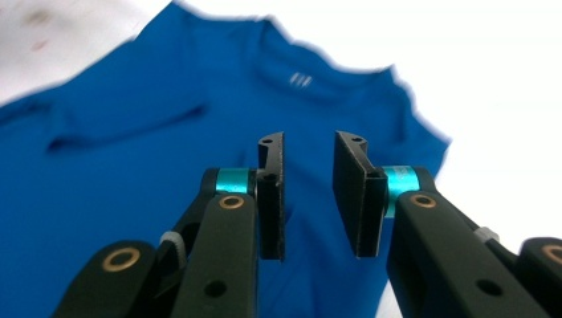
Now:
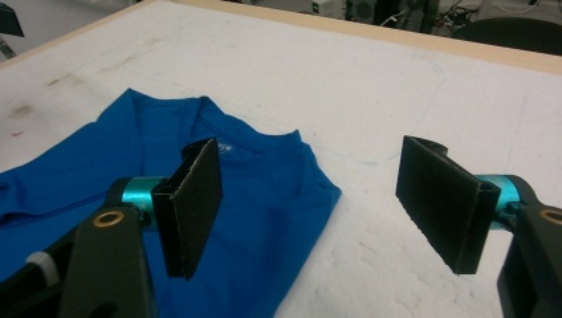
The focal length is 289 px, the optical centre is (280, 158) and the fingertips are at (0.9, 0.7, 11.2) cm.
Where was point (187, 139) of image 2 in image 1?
[255, 67]
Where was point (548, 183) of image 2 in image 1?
out of view
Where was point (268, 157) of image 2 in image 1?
[355, 95]
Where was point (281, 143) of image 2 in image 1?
[370, 83]
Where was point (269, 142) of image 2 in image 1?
[354, 81]
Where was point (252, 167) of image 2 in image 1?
[337, 106]
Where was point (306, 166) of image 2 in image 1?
[407, 110]
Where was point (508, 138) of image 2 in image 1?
out of view
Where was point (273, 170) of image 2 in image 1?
[364, 110]
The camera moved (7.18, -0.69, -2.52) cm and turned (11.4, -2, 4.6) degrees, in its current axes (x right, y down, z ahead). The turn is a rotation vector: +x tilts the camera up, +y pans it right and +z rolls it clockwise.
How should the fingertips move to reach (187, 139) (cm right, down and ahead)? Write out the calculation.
Match in image 1: (255, 67)
Lens distortion: small
Without the rotation = (255, 67) rotated by (-11.4, 2, -4.6) degrees = (261, 129)
Disparity in x = 261 − 187 = 74 px
Pixels from centre = 261 − 280 = -19 px
Depth = (focal length × move right − pixels from centre × move ahead) ÷ disparity = (289 × 7.18 − (-19) × (-2.52)) ÷ 74 = (2075.02 − 47.88) ÷ 74 = 2027.14 ÷ 74 = 27.4 cm
Right of the camera = (x − centre x) × depth ÷ focal length = (187 − 280) × 27.4 ÷ 289 = -8.8 cm
Down from the camera = (y − centre y) × depth ÷ focal length = (139 − 158) × 27.4 ÷ 289 = -1.8 cm
Offset = (right, down, depth) − fingertips = (-8.8, -1.8, 27.4) − (0.9, 0.7, 11.2) = (-9.7, -2.5, 16.2) cm
Between the fingers? no
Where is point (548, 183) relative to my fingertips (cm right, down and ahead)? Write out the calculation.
Match in image 1: out of view, so can't triangulate
Estimated depth ≈ 20.3 cm
Right of the camera ≈ 19.0 cm
Down from the camera ≈ 1.8 cm
Offset = (right, down, depth) − fingertips = (19.0, 1.8, 20.3) − (0.9, 0.7, 11.2) = (18.1, 1.1, 9.1) cm
Between the fingers? no
